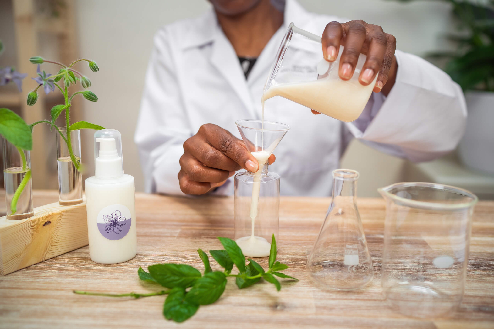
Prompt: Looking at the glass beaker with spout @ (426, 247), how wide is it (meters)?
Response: Looks like 0.071 metres.

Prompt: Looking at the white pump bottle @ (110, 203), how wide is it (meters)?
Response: Looks like 0.046 metres.

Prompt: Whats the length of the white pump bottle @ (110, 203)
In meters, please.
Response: Somewhere around 0.129 metres.

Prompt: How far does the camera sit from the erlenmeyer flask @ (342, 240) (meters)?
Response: I'd say 0.461 metres.

